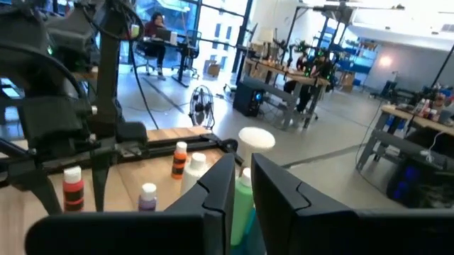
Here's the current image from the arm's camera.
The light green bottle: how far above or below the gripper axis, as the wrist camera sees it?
9.1 inches down.
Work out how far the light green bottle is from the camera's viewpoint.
16.8 inches.
